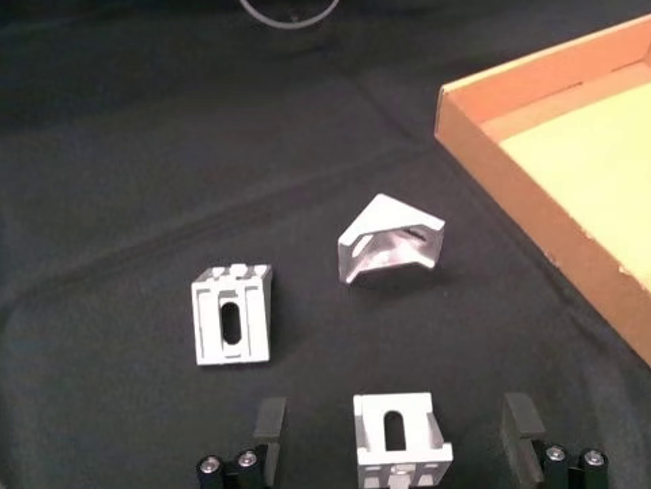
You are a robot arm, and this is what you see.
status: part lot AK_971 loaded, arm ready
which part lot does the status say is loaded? the part lot is AK_971.
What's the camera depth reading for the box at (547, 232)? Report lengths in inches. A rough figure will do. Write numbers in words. Eleven inches
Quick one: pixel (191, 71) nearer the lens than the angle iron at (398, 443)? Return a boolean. False
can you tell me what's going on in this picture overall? three silvery metal corner brackets are sitting on a dark cloth, with part of an open, shallow orange-brown box on the right. two dark gripper fingers poke in from the bottom edge, and part of a pale ring shows at the top.
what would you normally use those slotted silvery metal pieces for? they're normally used to join two parts together at a right angle.
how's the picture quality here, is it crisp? it's a bit soft and grainy, but the main things are still easy to make out.
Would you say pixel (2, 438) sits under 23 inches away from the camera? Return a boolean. True
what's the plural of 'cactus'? cacti or cactuses
